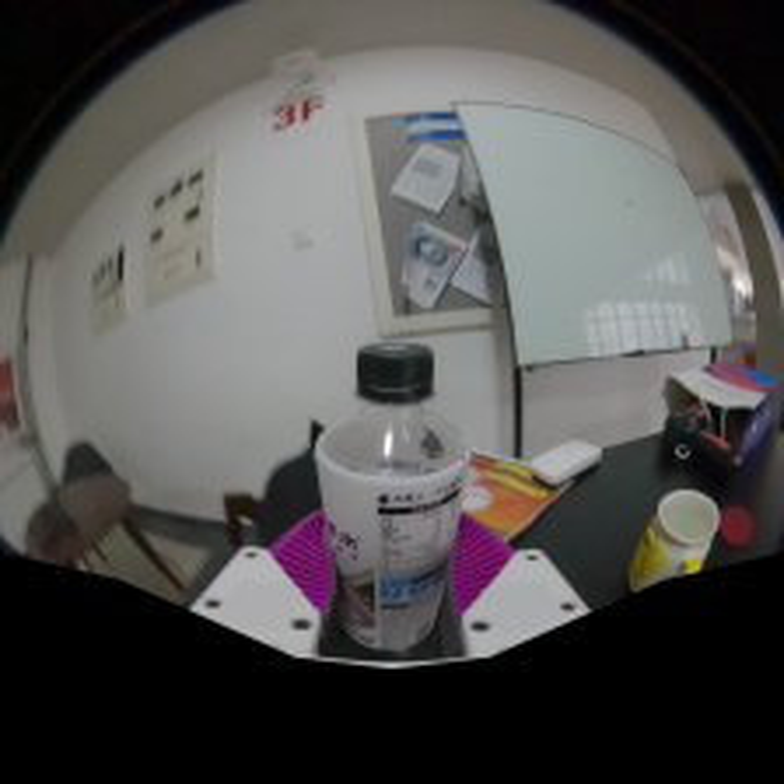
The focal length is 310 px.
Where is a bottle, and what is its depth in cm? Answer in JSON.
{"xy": [393, 470], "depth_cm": 9.1}
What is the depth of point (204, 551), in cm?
135.2
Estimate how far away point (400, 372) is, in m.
0.10
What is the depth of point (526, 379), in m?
1.15
